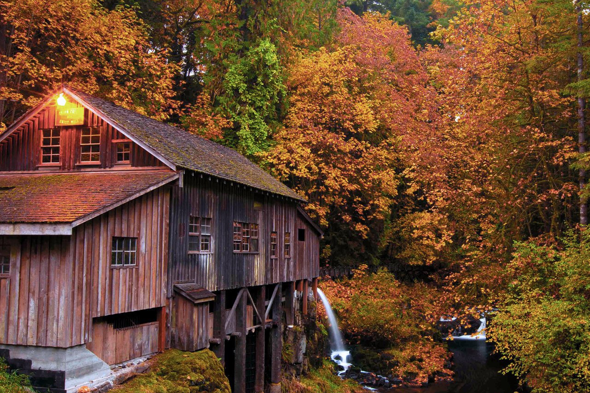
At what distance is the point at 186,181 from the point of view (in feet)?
43.4

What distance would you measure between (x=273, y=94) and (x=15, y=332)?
17.1 m

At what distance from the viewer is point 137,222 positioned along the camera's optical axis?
38.1 ft

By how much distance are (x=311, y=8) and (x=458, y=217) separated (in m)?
14.3

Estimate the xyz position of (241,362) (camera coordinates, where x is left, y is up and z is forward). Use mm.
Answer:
(1650, -5209, 15705)

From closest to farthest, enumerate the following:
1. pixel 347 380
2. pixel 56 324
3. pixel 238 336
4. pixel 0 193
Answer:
pixel 56 324 → pixel 0 193 → pixel 238 336 → pixel 347 380

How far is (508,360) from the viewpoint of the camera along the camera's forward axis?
23112 millimetres

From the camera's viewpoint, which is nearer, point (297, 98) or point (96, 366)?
point (96, 366)

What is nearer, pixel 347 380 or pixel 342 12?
pixel 347 380

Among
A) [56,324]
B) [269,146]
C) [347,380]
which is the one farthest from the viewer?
[269,146]

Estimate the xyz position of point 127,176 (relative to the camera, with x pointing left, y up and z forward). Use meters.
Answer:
(3.93, 0.46, 12.32)

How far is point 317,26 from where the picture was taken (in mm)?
29571

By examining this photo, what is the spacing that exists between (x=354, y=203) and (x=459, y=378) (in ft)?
34.6

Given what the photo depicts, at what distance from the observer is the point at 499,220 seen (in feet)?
64.9

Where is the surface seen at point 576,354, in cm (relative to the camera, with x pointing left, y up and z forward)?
(-830, -467, 1382)

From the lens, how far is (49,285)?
995 centimetres

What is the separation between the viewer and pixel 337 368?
21686mm

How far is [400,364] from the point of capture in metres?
21.8

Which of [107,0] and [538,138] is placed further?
[107,0]

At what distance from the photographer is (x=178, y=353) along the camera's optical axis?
12082 mm

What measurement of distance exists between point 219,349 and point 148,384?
3.94 m

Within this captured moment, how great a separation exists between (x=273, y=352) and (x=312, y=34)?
59.6 ft

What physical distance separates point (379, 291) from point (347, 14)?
19279mm
